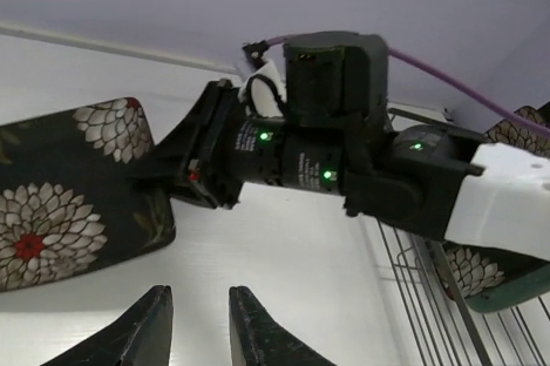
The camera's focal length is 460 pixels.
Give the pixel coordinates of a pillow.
not in the image
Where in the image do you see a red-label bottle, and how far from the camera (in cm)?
not in frame
Need to know: does aligning with the plate at (55, 196) require a leftward move of the jaws?
yes
